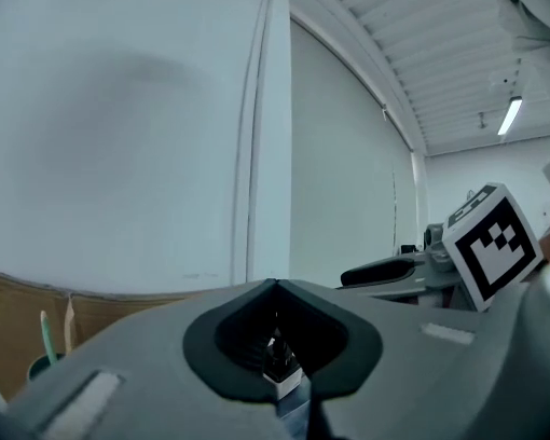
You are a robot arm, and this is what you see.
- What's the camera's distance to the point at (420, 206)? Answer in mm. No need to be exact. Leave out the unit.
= 2428
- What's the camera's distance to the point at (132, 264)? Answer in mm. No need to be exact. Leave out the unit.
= 208
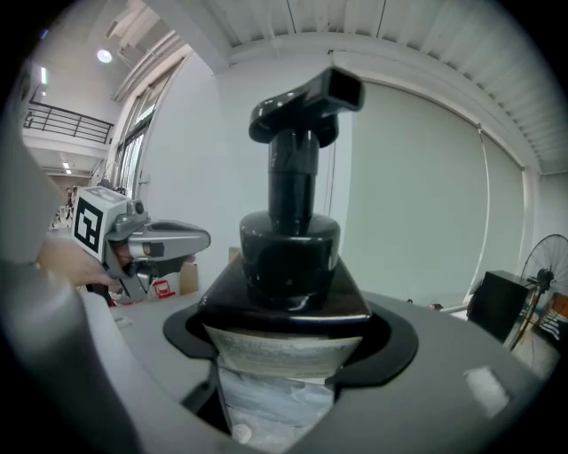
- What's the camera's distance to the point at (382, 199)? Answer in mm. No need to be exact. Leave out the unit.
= 639
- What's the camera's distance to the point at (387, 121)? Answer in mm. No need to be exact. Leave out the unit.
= 555
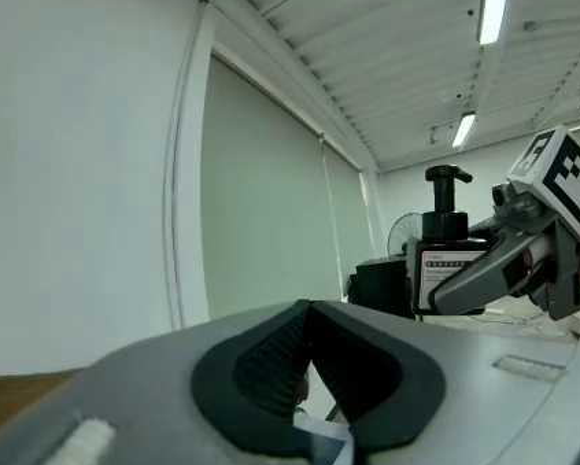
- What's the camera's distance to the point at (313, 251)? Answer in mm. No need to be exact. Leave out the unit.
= 1796
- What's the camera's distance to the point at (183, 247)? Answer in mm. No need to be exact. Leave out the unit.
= 653
